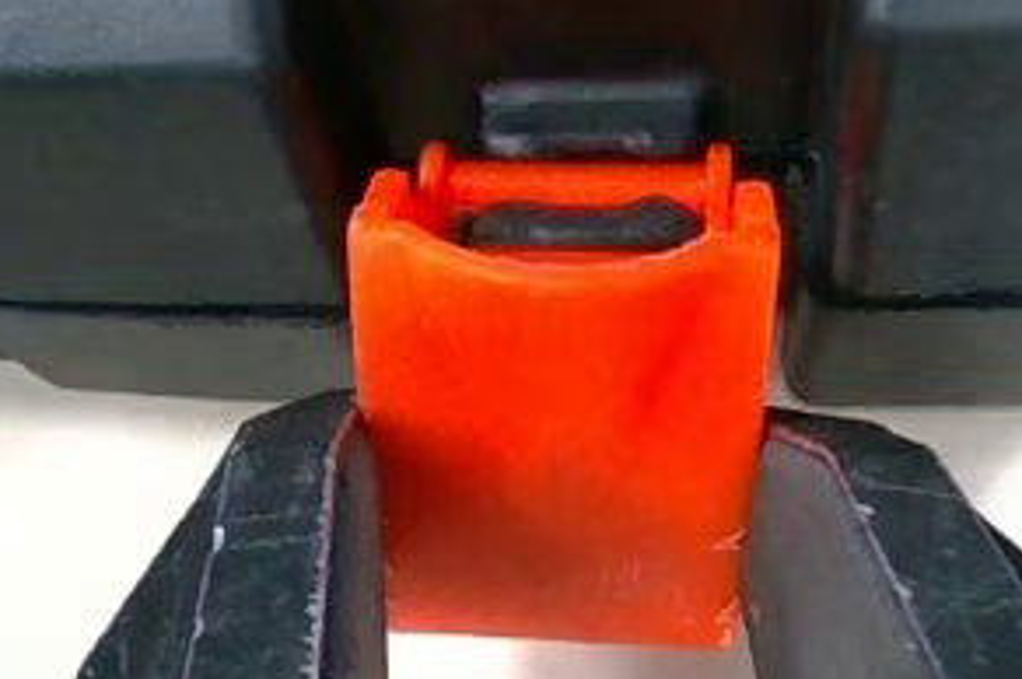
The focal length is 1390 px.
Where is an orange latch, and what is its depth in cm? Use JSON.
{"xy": [561, 316], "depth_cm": 9.4}
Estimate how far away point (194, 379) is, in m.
0.131
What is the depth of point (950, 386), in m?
0.117
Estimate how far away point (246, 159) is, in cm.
9.4
